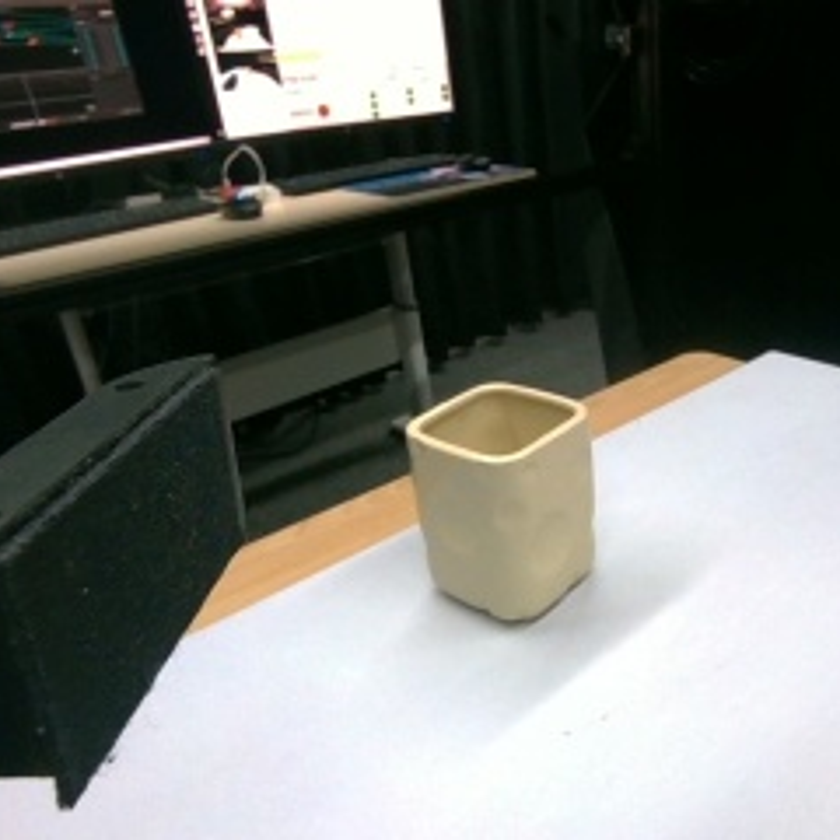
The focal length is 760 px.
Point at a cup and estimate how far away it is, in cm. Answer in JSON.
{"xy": [502, 502], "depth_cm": 38.2}
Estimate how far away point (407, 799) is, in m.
0.33
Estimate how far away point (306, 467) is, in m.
2.04
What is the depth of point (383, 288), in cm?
237.7
